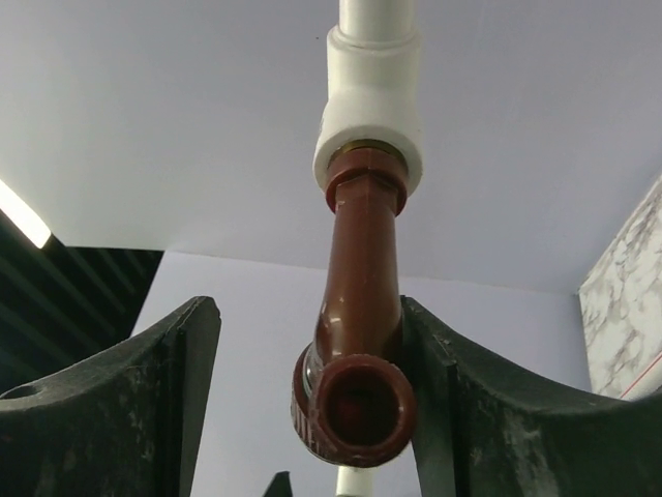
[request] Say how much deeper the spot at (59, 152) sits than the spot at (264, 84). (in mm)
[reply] The camera's distance to the spot at (59, 152) is greater than its distance to the spot at (264, 84) by 187 mm.
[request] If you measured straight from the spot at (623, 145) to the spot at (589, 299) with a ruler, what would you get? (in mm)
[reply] Going straight from the spot at (623, 145) to the spot at (589, 299) covers 327 mm.
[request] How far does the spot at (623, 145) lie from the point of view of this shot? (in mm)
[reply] The spot at (623, 145) is at a depth of 630 mm.
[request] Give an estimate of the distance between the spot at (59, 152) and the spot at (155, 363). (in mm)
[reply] As the crow flies, the spot at (59, 152) to the spot at (155, 363) is 883 mm.
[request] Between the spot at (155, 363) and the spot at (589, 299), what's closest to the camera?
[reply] Comparing how far the spot at (155, 363) and the spot at (589, 299) are from the camera, the nearer is the spot at (155, 363).
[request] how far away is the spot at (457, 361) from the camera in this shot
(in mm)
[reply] Seen from the camera, the spot at (457, 361) lies at a depth of 90 mm.
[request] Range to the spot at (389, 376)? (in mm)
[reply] The spot at (389, 376) lies at roughly 83 mm from the camera.
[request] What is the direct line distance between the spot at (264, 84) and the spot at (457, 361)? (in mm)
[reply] The estimated distance from the spot at (457, 361) to the spot at (264, 84) is 608 mm.
